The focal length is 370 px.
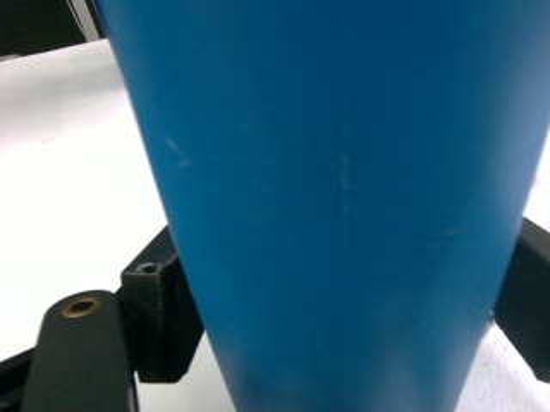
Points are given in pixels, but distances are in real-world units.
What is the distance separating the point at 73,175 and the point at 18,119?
13.7 centimetres

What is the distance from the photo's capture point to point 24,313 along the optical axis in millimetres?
182

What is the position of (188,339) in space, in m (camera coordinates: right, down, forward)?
(-0.018, 0.028, 0.081)

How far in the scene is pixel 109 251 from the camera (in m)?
0.21

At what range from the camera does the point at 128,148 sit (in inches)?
11.46

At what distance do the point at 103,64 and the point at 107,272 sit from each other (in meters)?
0.35

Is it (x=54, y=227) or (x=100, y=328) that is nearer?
(x=100, y=328)

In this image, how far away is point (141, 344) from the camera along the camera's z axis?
0.07 metres

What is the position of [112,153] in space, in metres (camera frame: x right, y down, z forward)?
(-0.119, -0.039, 0.288)

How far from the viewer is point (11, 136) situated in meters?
0.33

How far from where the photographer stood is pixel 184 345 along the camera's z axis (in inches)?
3.14

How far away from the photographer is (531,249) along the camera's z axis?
2.78 inches

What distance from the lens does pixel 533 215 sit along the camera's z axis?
190 mm

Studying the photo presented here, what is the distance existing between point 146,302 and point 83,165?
24.0cm

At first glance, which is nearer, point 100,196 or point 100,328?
point 100,328
